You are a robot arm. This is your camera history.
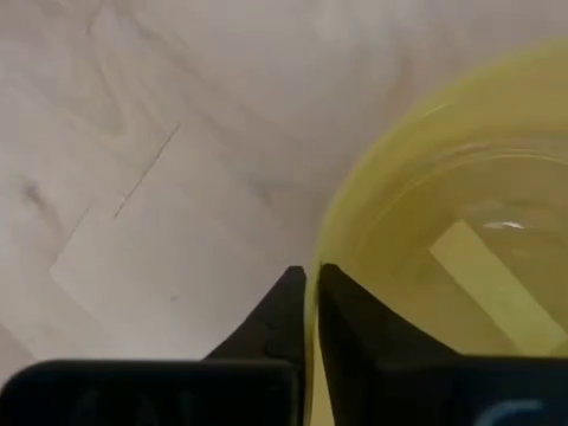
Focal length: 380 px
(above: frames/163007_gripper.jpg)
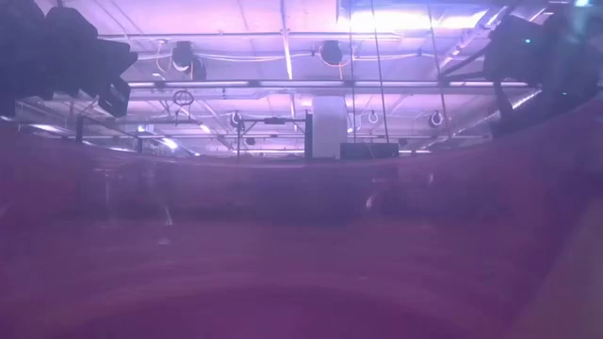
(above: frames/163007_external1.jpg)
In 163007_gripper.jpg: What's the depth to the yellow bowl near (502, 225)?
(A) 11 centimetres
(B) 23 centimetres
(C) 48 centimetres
A

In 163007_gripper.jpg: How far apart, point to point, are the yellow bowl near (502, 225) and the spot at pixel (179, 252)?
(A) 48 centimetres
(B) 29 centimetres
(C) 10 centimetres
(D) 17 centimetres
C

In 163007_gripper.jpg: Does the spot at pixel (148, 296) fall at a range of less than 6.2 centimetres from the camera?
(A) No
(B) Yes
A

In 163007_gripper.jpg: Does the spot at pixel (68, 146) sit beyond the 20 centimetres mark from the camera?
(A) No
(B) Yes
A

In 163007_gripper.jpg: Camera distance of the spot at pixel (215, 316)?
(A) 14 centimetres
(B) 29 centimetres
A

